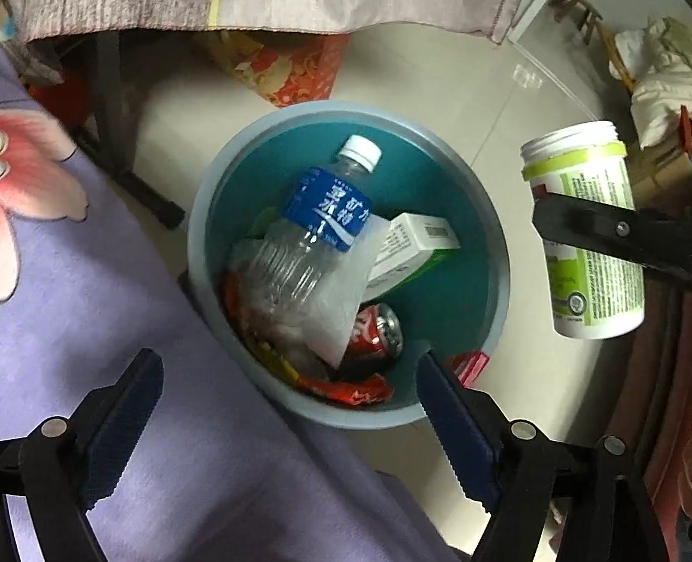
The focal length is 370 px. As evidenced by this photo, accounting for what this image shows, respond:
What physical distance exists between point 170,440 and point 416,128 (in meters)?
0.273

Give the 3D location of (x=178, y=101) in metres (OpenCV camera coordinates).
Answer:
(-0.368, -0.410, 0.692)

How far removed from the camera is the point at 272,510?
0.399 ft

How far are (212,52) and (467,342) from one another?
2.699ft

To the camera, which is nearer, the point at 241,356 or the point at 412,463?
the point at 241,356

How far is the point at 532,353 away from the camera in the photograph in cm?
77.4

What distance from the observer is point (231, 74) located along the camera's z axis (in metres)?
0.731

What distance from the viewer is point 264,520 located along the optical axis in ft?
0.388

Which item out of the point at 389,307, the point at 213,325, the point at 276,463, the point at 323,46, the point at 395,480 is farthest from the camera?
the point at 323,46

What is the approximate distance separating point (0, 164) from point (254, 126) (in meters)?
0.166

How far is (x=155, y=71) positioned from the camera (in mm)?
695

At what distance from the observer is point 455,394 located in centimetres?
9.0

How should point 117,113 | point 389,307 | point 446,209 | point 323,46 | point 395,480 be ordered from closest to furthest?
point 395,480 → point 446,209 → point 389,307 → point 117,113 → point 323,46

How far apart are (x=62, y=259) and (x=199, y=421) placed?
0.084 m

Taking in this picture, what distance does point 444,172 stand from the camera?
0.288 meters

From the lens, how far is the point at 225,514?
113 millimetres

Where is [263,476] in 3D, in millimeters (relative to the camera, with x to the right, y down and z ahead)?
(-30, 78, 127)

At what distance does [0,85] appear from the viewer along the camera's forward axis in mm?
126

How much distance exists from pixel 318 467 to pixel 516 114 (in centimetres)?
120.2

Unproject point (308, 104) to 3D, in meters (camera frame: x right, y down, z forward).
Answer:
(-0.025, -0.131, 0.248)

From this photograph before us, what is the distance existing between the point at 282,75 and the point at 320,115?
50.7cm

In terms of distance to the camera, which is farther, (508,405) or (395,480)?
(508,405)

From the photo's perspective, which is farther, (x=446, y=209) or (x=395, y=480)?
(x=446, y=209)
